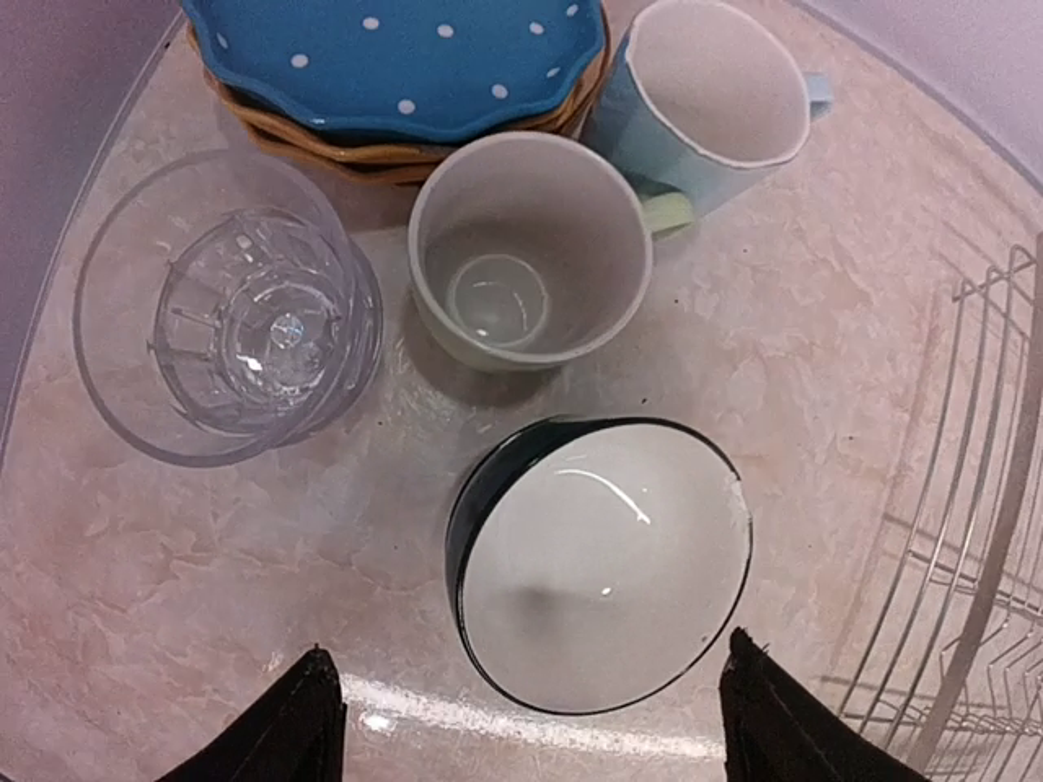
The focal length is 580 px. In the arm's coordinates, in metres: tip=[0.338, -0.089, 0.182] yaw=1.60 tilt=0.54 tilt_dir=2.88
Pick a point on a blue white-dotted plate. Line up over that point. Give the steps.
Blue white-dotted plate: pixel (440, 72)
Going straight down, the gripper lands at: (464, 522)
Gap right in the picture ≈ -0.013 m
Gap up in the picture ≈ 0.195 m
Picture right, in the arm's axes = (cos(yaw), sin(yaw)) = (cos(1.60), sin(1.60)) = (-0.029, 1.000)
Picture up, in the arm's axes = (-sin(yaw), cos(yaw)) = (-1.000, -0.029)
Move = gap right × picture right + gap up × picture up = -0.013 × (-0.029, 1.000) + 0.195 × (-1.000, -0.029) = (-0.195, -0.019) m
Target = tip + move = (0.338, -0.089) + (-0.195, -0.019) = (0.143, -0.108) m
Distance to move = √((-0.195)² + (-0.019)²) = 0.196 m
Lined up already (within 0.02 m)? 0.196 ≥ 0.02, so no
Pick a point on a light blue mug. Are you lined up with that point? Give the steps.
Light blue mug: pixel (708, 105)
Going straight down, the gripper lands at: (464, 522)
Gap right in the picture ≈ 0.108 m
Gap up in the picture ≈ 0.189 m
Picture right, in the arm's axes = (cos(yaw), sin(yaw)) = (cos(1.60), sin(1.60)) = (-0.029, 1.000)
Picture up, in the arm's axes = (-sin(yaw), cos(yaw)) = (-1.000, -0.029)
Move = gap right × picture right + gap up × picture up = 0.108 × (-0.029, 1.000) + 0.189 × (-1.000, -0.029) = (-0.192, 0.103) m
Target = tip + move = (0.338, -0.089) + (-0.192, 0.103) = (0.146, 0.014) m
Distance to move = √((-0.192)² + 0.103²) = 0.218 m
Lined up (within 0.02 m)? 0.218 ≥ 0.02, so no
